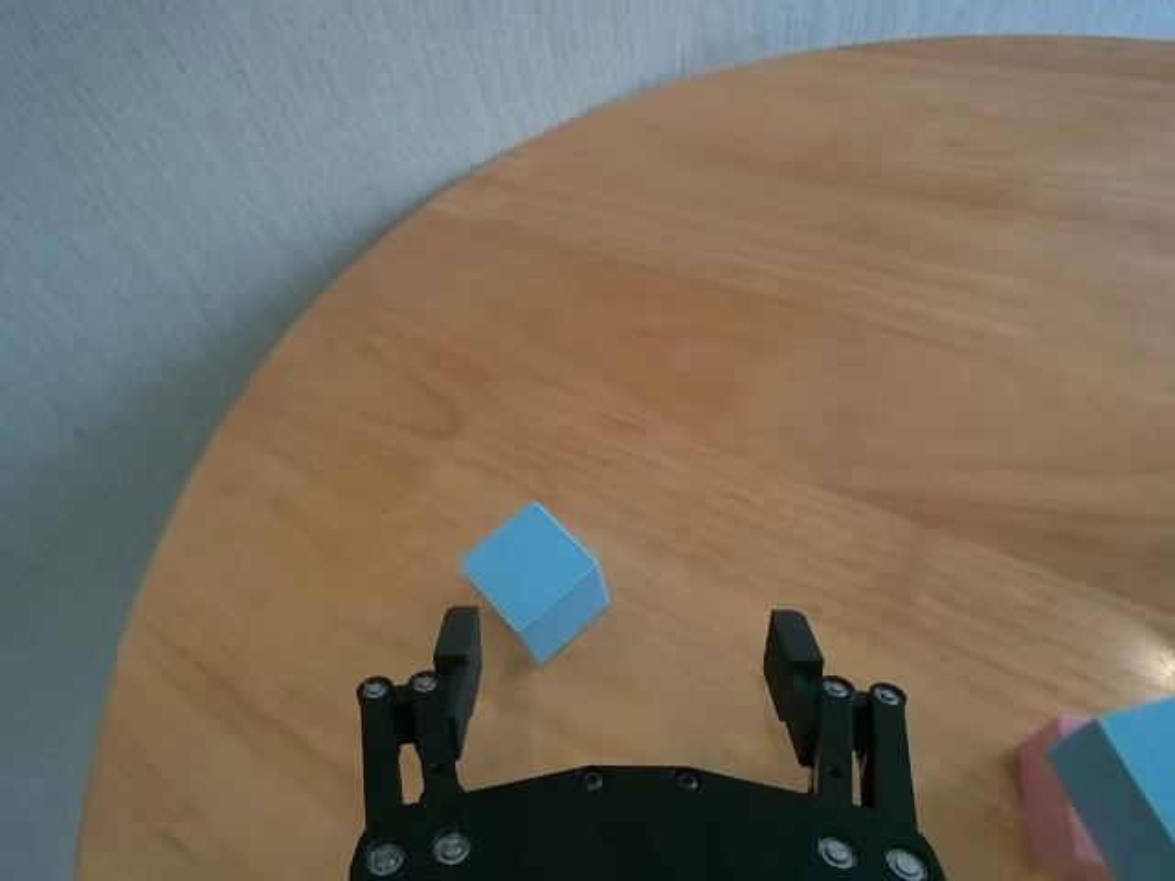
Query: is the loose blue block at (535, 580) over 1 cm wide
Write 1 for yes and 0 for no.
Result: 1
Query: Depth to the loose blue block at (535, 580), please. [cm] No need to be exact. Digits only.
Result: 21
